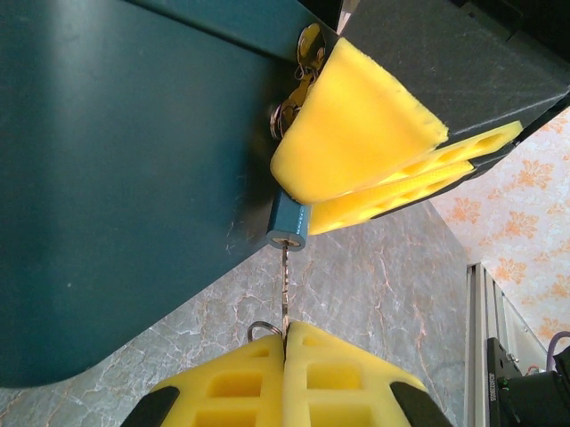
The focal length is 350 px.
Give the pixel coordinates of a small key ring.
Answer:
(261, 331)

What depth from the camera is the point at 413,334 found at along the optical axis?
1.165ft

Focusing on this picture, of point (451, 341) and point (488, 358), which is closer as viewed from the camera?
point (451, 341)

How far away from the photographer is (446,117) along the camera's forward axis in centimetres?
7.9

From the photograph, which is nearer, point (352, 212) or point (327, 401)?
point (327, 401)

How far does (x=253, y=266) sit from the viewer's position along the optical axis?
0.809ft

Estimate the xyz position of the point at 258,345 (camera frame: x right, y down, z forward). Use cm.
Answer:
(-0.5, 3.1, 8.2)

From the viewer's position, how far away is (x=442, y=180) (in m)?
0.105

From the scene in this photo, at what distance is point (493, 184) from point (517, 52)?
61.4 centimetres

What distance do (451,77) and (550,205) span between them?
656 millimetres

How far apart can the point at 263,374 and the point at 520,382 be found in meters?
0.474

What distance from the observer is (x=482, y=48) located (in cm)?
8.7

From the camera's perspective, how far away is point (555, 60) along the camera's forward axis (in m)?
0.092

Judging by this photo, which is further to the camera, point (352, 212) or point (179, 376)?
point (352, 212)

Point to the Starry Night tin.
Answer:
[116,178]

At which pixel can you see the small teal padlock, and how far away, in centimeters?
(289, 222), 8.8 centimeters

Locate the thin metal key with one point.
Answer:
[285, 285]

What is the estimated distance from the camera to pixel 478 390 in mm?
395

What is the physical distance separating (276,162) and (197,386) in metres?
0.054

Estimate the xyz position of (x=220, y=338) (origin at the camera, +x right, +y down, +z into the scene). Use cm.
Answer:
(-3.4, 7.1, 19.9)

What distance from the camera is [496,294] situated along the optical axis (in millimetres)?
638
